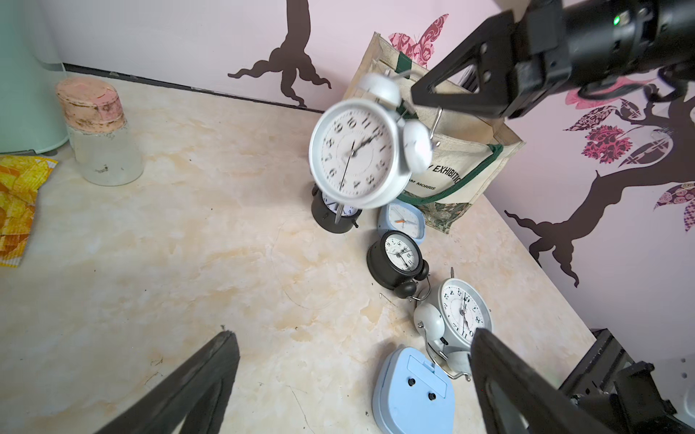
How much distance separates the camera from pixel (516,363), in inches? About 2.7 inches
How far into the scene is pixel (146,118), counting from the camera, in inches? About 15.9 inches
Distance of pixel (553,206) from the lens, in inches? About 27.5 inches
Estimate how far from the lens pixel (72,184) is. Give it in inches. About 11.8 inches
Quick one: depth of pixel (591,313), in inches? About 25.4 inches
